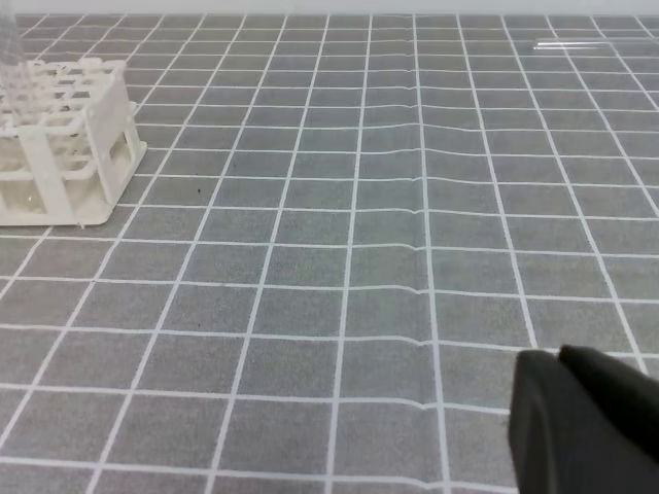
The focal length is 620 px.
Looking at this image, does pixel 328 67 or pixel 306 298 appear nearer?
pixel 306 298

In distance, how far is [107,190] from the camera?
39.8cm

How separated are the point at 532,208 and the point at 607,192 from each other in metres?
0.05

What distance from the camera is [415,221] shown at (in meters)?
0.39

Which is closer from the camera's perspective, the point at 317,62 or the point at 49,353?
the point at 49,353

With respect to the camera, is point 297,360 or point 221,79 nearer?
point 297,360

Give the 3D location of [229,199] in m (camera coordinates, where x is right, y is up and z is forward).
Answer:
(-0.060, 0.043, 0.417)

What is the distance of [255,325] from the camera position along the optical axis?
12.67 inches

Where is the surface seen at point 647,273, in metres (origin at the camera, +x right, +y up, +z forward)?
(0.180, -0.005, 0.346)

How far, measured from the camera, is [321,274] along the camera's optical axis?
35.2cm

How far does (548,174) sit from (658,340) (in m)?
0.16

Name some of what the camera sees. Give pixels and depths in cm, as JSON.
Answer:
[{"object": "test tube", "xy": [571, 43], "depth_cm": 62.1}]

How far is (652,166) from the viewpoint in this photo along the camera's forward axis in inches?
17.09

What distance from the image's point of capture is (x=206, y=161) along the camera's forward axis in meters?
0.46

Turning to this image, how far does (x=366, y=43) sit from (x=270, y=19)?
0.440 ft

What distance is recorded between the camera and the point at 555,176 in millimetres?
427

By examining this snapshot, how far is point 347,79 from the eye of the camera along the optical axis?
567 millimetres

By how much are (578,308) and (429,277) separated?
0.08 meters
